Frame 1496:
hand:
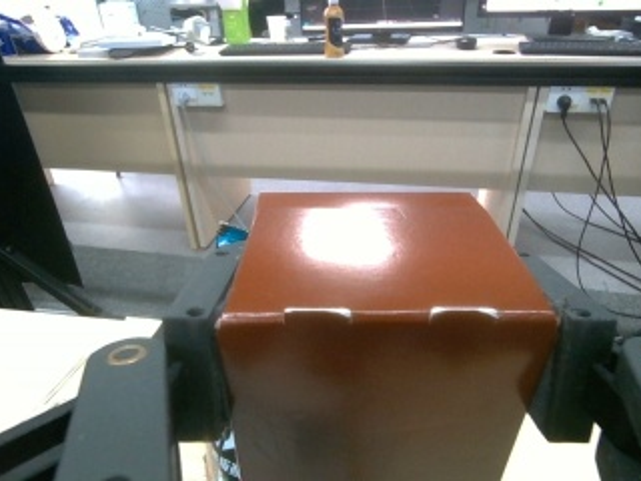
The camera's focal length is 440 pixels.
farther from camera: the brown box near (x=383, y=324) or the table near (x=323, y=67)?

Between the brown box near (x=383, y=324) and the table near (x=323, y=67), the one lying at greater depth is the table.

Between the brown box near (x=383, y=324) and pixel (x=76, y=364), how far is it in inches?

The straight-line distance between pixel (x=76, y=364) and the brown box near (x=383, y=324) is 17.3 inches.

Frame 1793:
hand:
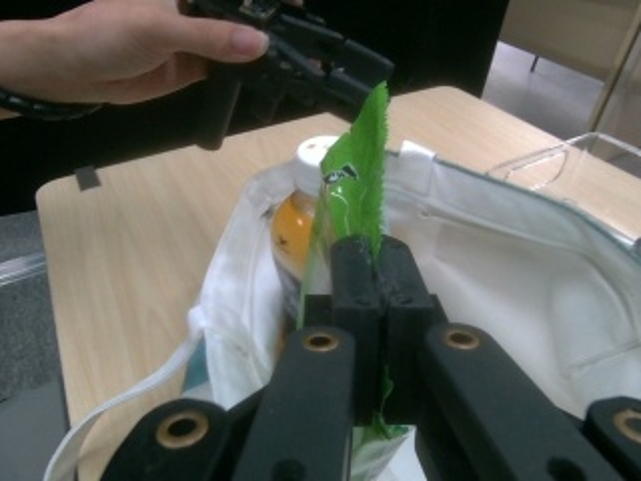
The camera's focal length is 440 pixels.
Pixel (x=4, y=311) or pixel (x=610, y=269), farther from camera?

Of pixel (x=4, y=311) and pixel (x=610, y=269), the one sitting further away is pixel (x=4, y=311).

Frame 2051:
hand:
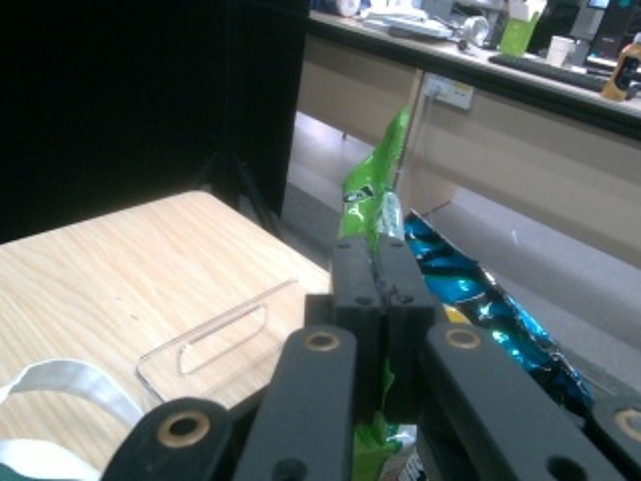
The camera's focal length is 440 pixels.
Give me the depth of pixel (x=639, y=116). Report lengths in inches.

Measured from the camera, pixel (x=639, y=116) is 30.2 inches away.

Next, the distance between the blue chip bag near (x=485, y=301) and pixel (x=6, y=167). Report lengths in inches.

Measured in 3D, the distance from the blue chip bag near (x=485, y=301) to pixel (x=6, y=167) is 49.3 inches.

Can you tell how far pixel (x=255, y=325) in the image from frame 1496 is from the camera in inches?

The camera is separated from pixel (x=255, y=325) in the image from frame 1496 by 2.7 inches.

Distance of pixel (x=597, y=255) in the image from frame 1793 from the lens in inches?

The range from the camera to pixel (x=597, y=255) in the image from frame 1793 is 8.1 inches.

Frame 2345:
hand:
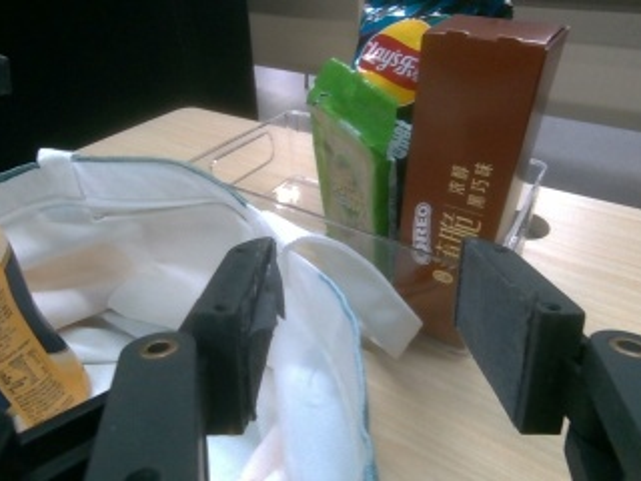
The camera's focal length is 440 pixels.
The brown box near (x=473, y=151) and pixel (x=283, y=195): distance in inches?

In the real scene, the brown box near (x=473, y=151) and pixel (x=283, y=195) are separated by 11.2 inches, point to point.

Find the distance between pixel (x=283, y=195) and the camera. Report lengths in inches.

In camera coordinates, pixel (x=283, y=195) has a depth of 18.4 inches.

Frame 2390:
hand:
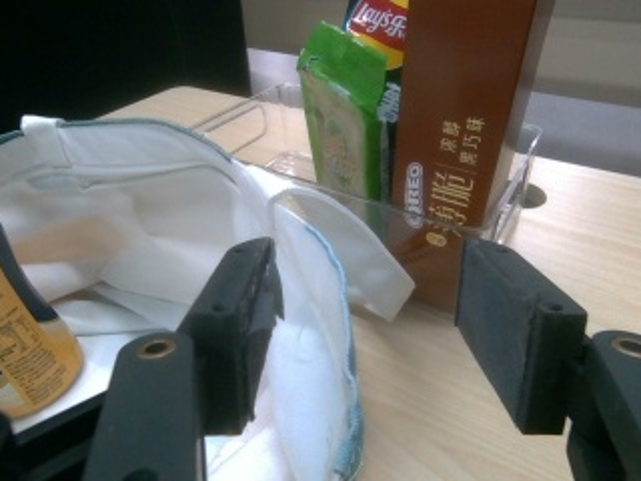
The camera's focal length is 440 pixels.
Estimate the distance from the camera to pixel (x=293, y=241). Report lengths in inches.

The range from the camera to pixel (x=293, y=241) is 6.4 inches.

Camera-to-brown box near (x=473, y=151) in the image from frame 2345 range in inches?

The brown box near (x=473, y=151) in the image from frame 2345 sits 8.2 inches from the camera.

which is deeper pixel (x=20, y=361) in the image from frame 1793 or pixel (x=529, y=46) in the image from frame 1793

Depth comparison of pixel (x=20, y=361) in the image from frame 1793 and pixel (x=529, y=46) in the image from frame 1793: the farther is pixel (x=529, y=46) in the image from frame 1793.

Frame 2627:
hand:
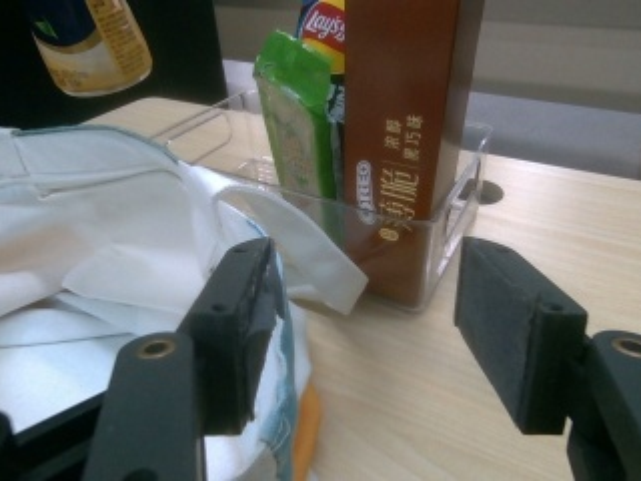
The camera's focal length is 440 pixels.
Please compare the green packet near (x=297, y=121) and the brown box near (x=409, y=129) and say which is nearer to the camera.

Between the green packet near (x=297, y=121) and the brown box near (x=409, y=129), the lens is nearest to the brown box.

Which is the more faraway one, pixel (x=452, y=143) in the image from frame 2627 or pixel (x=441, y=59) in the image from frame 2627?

Of pixel (x=452, y=143) in the image from frame 2627 and pixel (x=441, y=59) in the image from frame 2627, the camera is farther from pixel (x=452, y=143) in the image from frame 2627.

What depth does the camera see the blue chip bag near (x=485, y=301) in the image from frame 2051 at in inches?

In camera coordinates, the blue chip bag near (x=485, y=301) in the image from frame 2051 has a depth of 7.9 inches.

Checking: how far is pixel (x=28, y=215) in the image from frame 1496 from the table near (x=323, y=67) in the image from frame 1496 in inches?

Between pixel (x=28, y=215) in the image from frame 1496 and the table near (x=323, y=67) in the image from frame 1496, the distance is 37.0 inches.

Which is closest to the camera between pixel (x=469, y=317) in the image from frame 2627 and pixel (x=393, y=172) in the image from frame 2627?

Looking at pixel (x=469, y=317) in the image from frame 2627 and pixel (x=393, y=172) in the image from frame 2627, the camera sits closer to pixel (x=469, y=317) in the image from frame 2627.

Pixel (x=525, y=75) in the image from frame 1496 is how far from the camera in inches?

The distance between the lens and pixel (x=525, y=75) in the image from frame 1496 is 33.0 inches.

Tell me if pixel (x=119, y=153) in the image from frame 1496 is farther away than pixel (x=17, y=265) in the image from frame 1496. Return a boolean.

True

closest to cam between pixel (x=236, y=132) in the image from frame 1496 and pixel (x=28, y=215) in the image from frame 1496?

Looking at pixel (x=236, y=132) in the image from frame 1496 and pixel (x=28, y=215) in the image from frame 1496, what sits nearer the lens is pixel (x=28, y=215) in the image from frame 1496.

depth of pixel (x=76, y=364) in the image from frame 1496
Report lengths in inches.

Measured from the camera, pixel (x=76, y=364) in the image from frame 1496 is 16.5 inches away.

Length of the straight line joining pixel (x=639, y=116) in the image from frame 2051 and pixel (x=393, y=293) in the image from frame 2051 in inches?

As the crow flies, pixel (x=639, y=116) in the image from frame 2051 to pixel (x=393, y=293) in the image from frame 2051 is 36.0 inches.

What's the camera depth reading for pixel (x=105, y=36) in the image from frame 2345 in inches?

Relative to the camera, pixel (x=105, y=36) in the image from frame 2345 sits at a depth of 50.2 inches.

